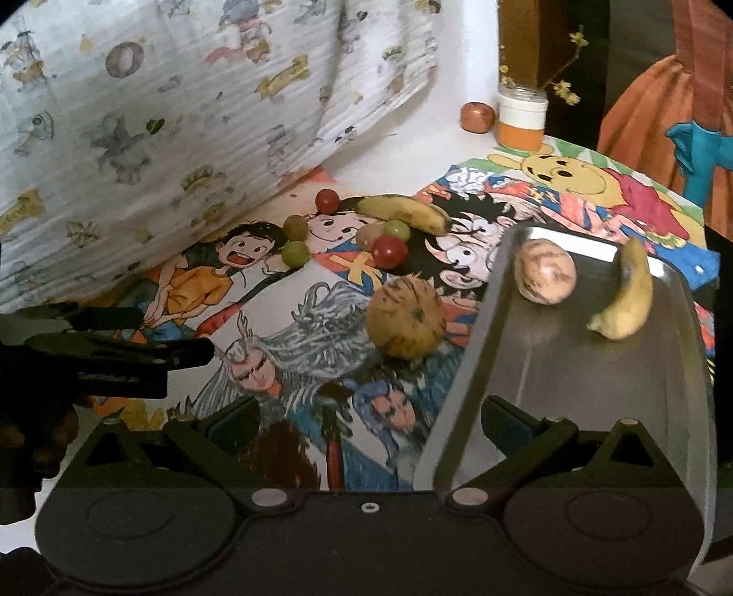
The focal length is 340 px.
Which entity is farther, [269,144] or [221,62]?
[269,144]

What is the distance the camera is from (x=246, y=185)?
1.131 ft

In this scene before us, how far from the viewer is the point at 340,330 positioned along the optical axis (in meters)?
0.258

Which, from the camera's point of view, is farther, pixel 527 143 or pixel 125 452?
pixel 527 143

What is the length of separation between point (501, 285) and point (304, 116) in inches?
11.28

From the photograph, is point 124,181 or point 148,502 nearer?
point 148,502

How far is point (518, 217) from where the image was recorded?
0.353 metres

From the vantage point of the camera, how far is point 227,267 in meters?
0.332

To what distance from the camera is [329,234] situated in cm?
35.5

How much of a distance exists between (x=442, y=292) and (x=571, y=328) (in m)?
0.112

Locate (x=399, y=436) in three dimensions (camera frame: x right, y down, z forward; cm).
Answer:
(1.8, 7.2, 19.6)

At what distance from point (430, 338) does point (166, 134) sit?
29.5cm

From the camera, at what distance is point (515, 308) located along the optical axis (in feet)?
0.856

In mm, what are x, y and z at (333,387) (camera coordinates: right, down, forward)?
(-25, 48, 225)

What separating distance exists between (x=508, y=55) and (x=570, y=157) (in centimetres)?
22.0

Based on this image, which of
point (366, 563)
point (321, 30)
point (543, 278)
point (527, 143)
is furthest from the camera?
point (527, 143)

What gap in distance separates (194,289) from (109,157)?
161 millimetres

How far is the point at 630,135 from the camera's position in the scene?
1.722ft

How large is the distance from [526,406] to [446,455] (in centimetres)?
6.6

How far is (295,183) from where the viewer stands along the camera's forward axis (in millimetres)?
412

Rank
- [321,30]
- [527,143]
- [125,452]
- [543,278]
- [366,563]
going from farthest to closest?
[527,143]
[321,30]
[543,278]
[125,452]
[366,563]

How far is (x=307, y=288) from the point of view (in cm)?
29.1

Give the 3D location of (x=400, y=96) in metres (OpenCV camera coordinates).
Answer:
(0.044, -0.321, 0.427)
